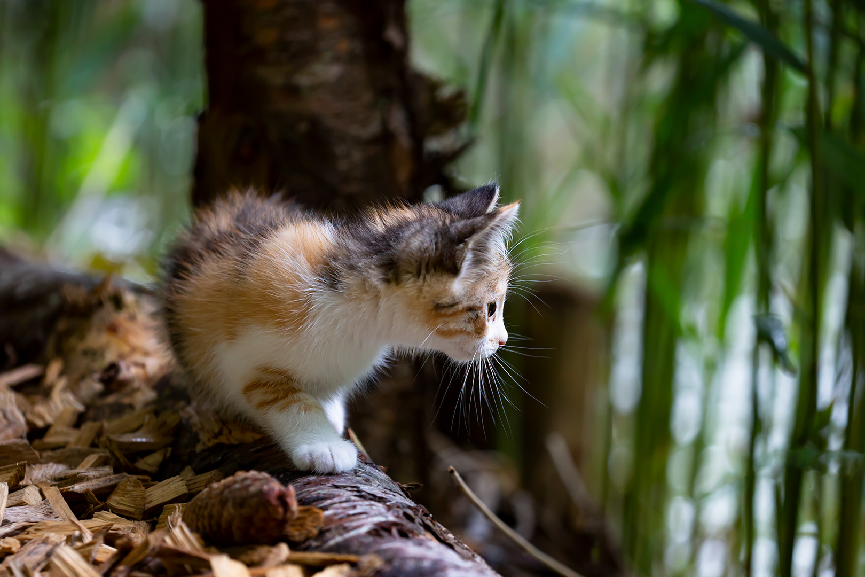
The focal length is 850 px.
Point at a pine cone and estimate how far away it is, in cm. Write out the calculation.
Position in the image: (243, 509)
Opposite edges: (183, 516), (297, 504)
Span in pixels = sqrt((297 - 183)^2 + (516 - 504)^2) = 115 px
Physical span: about 5.2 cm
Distance from the camera = focal length * physical span / span in pixels = 850 * 5.2 / 115 = 38.4 cm
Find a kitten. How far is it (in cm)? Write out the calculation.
Position in the image: (330, 304)
Opposite edges: (171, 343), (506, 259)
Span in pixels = sqrt((506 - 171)^2 + (343 - 259)^2) = 345 px
Physical span: about 20.4 cm
Distance from the camera = focal length * physical span / span in pixels = 850 * 20.4 / 345 = 50.3 cm
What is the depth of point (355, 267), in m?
0.497
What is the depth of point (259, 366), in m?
0.498
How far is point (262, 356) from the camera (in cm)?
49.5
